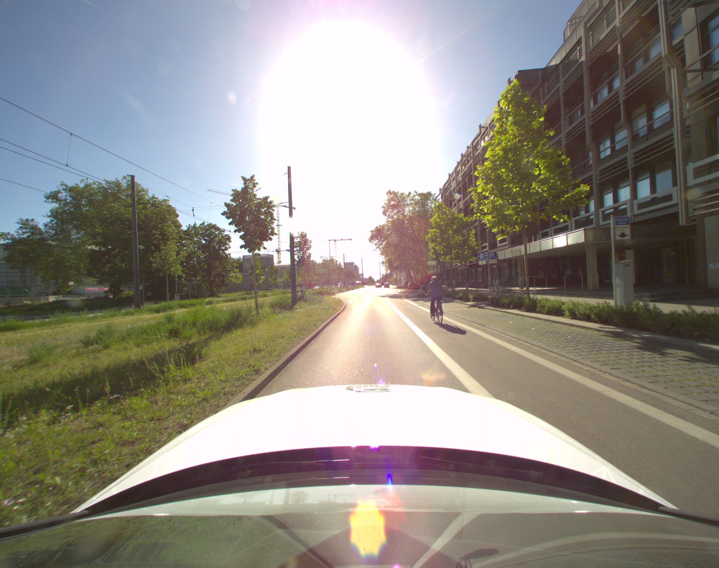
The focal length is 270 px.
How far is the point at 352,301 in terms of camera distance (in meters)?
23.9

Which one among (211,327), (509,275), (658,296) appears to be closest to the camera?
(211,327)

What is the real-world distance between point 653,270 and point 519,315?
46.8 ft

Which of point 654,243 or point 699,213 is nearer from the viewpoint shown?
point 699,213

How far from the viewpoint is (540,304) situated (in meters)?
10.8

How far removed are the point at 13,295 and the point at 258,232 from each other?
111 metres

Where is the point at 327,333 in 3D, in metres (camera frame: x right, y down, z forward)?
(-1.17, 1.60, 8.49)

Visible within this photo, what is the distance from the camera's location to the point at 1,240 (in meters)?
11.8

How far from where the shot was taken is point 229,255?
58389 millimetres

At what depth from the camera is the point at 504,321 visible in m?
9.65

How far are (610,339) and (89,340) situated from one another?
13.2 m

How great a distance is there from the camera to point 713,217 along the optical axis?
1111 centimetres

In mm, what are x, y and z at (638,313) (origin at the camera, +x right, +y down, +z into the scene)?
(7138, 788, 6997)

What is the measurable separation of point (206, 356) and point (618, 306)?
10.3 m

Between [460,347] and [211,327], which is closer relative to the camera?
[460,347]

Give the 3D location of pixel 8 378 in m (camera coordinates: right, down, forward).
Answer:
(-6.31, 1.68, 4.77)

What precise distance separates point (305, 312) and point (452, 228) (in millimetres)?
15168

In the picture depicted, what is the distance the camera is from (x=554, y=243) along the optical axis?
16242 millimetres

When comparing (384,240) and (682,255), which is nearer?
(682,255)

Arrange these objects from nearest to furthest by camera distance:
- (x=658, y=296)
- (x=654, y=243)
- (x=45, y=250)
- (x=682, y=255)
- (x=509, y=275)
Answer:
(x=658, y=296) < (x=682, y=255) < (x=654, y=243) < (x=509, y=275) < (x=45, y=250)

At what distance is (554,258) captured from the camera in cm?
2545

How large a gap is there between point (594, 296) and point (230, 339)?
55.8 ft

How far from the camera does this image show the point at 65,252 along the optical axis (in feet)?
155
